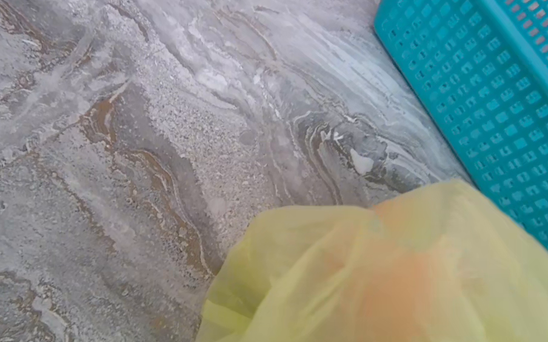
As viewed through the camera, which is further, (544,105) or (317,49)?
(317,49)

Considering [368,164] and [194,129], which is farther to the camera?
[368,164]

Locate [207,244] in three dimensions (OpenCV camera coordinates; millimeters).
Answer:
(-42, 42, 249)

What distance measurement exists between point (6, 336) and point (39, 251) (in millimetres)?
41

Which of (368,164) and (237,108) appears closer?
(237,108)

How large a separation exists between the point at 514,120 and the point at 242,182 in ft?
0.647

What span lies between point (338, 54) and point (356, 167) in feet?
0.339

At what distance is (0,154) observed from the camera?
218 millimetres

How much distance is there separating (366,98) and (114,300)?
25.2 cm

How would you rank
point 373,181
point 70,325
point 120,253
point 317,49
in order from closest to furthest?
point 70,325, point 120,253, point 373,181, point 317,49

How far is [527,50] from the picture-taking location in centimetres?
27.7

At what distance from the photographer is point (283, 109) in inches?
12.47

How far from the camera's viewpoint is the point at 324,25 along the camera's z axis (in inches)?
14.78

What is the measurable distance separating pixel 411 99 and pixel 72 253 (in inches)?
11.95

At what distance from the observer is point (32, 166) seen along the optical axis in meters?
0.222

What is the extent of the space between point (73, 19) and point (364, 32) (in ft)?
0.839

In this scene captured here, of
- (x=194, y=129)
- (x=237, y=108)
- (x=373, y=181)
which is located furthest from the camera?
(x=373, y=181)

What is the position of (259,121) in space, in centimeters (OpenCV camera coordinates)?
(-1.2, -3.4, 30.2)

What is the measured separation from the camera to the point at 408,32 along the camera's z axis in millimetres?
360

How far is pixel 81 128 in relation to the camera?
0.244 metres

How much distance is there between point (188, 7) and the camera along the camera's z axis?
318 millimetres

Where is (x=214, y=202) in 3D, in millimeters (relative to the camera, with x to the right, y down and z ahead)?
(-40, 19, 262)

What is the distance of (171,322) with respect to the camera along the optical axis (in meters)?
0.222
